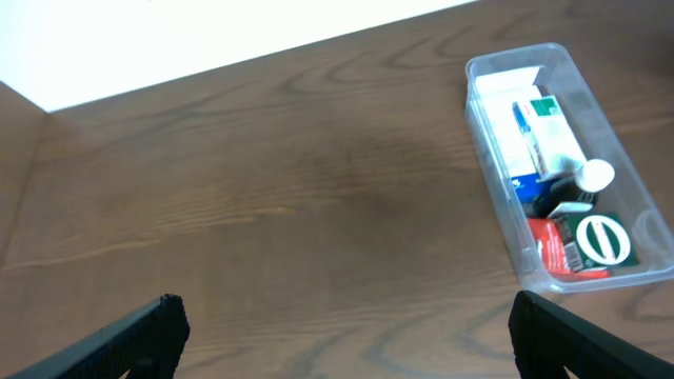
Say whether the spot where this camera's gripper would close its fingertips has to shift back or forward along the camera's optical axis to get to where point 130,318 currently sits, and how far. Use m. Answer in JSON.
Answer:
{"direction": "back", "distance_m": 0.020}

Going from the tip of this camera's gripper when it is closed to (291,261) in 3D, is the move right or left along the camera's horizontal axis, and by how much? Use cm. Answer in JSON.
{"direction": "left", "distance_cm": 6.9}

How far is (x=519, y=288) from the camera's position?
0.428m

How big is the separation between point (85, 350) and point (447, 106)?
1.866ft

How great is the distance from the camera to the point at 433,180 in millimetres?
509

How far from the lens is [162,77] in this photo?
692 millimetres

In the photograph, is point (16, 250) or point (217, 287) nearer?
point (217, 287)

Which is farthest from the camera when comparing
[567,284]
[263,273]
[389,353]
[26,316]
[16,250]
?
[16,250]

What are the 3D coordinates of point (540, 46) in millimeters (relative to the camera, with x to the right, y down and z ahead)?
(273, -195, 460)

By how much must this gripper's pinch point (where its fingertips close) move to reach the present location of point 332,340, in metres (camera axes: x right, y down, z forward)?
(-0.009, 0.160, 0.344)

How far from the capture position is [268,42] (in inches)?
26.09

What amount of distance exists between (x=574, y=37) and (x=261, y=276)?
0.645m

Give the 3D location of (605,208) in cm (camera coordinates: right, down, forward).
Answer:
(32.6, 2.3, 41.6)

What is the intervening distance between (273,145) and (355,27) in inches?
11.53

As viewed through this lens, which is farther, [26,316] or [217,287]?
[26,316]

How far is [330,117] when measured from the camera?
0.589 metres

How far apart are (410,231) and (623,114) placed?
0.367 metres

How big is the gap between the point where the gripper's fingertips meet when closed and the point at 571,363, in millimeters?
55

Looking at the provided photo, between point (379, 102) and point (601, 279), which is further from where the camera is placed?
point (379, 102)

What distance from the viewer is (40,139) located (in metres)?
0.689

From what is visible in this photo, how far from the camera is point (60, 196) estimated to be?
0.618 metres

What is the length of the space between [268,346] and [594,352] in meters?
0.446

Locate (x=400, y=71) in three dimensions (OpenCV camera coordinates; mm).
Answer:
(108, -212, 606)

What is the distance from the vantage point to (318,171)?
54.8 centimetres

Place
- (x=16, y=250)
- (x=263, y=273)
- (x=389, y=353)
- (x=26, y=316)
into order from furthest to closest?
(x=16, y=250) → (x=26, y=316) → (x=263, y=273) → (x=389, y=353)

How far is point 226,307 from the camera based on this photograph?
0.479 meters

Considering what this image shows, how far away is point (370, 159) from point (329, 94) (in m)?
0.156
